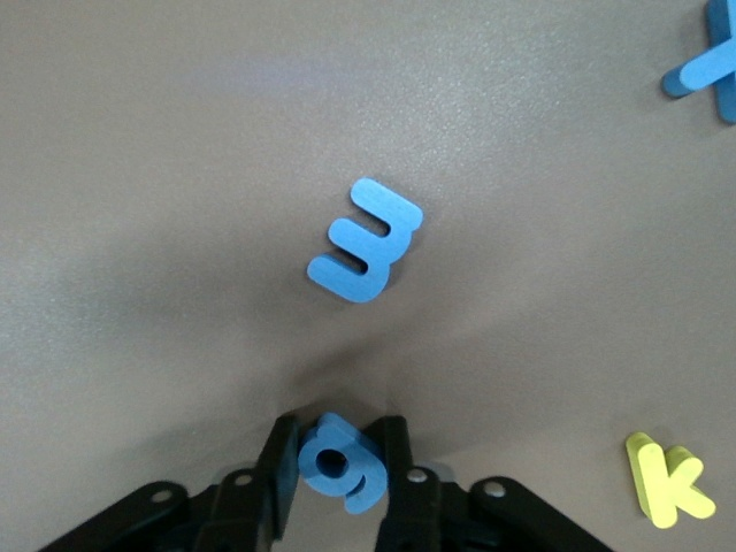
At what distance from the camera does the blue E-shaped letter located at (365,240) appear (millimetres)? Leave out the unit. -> 137
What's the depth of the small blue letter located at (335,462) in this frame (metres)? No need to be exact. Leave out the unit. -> 0.15
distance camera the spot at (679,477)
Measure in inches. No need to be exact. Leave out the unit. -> 6
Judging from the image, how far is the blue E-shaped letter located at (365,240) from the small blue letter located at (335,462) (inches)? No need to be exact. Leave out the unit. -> 3
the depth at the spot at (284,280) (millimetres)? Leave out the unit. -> 145
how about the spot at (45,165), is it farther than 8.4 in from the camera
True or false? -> false
